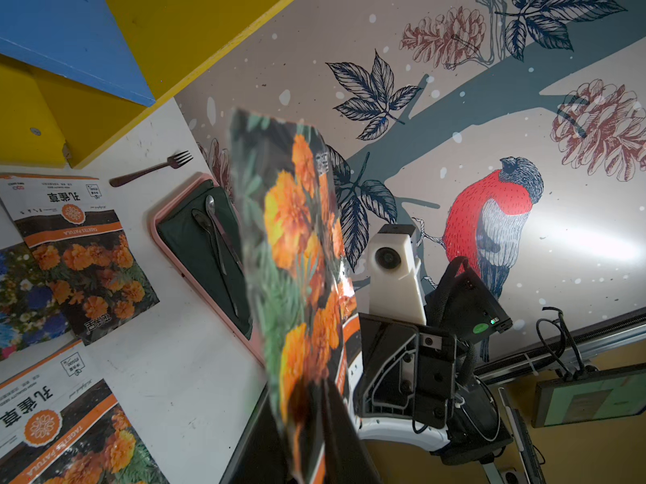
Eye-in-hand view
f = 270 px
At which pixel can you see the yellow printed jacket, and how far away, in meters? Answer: Not in frame
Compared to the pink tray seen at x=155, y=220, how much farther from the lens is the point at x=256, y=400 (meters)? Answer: 0.064
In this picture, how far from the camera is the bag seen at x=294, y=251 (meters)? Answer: 0.085
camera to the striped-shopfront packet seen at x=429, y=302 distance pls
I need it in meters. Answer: Not in view
